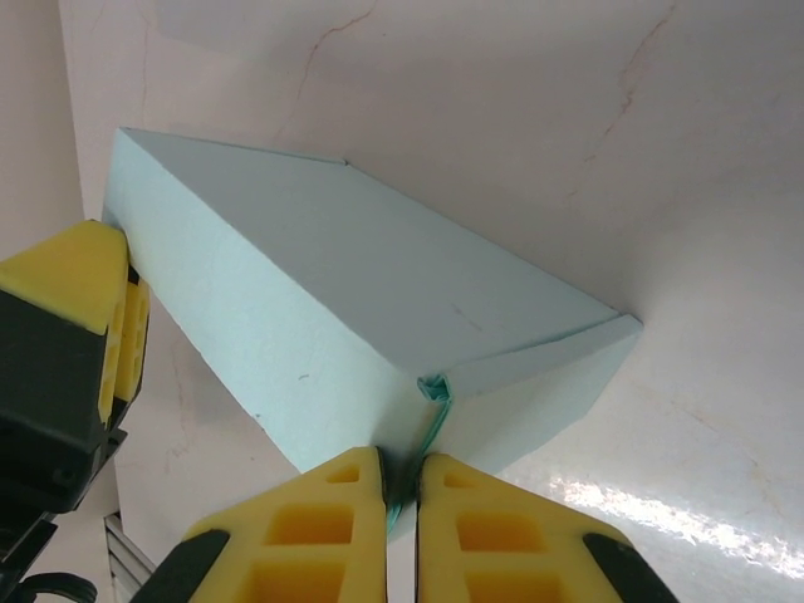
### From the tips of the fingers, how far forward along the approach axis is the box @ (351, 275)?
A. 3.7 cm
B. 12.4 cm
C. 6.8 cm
A

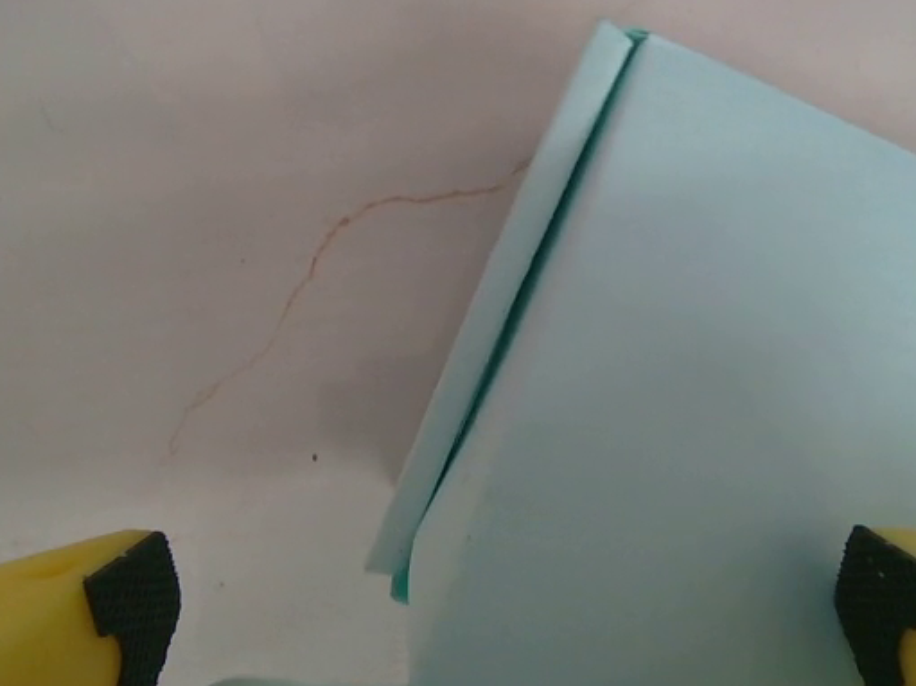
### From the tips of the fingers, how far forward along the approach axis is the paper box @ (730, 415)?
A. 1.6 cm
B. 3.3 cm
A

